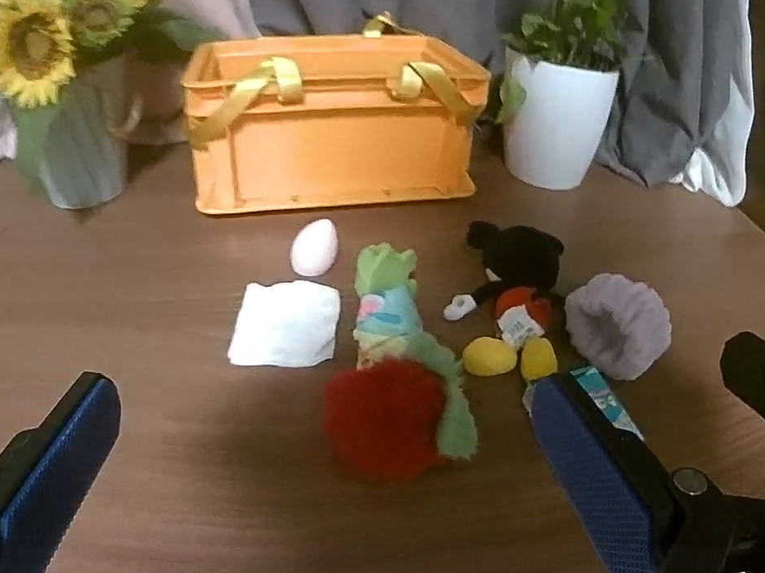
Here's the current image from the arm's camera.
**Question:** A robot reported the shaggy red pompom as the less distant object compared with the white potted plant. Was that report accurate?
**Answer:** Yes

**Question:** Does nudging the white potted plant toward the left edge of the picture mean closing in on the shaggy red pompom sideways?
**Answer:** Yes

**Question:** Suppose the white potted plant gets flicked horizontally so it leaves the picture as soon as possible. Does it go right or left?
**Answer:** Right

